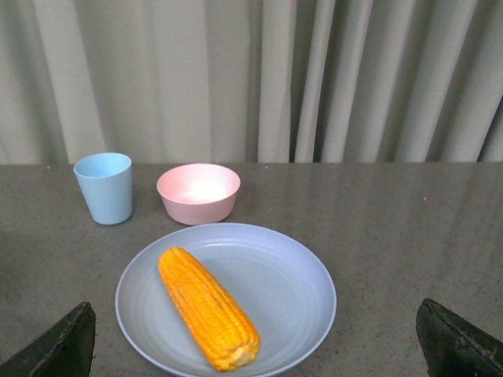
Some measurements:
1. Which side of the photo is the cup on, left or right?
Left.
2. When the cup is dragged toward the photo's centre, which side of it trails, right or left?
Left.
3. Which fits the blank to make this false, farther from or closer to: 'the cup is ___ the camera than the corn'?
Closer to.
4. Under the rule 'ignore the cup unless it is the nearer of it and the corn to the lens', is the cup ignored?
Yes.
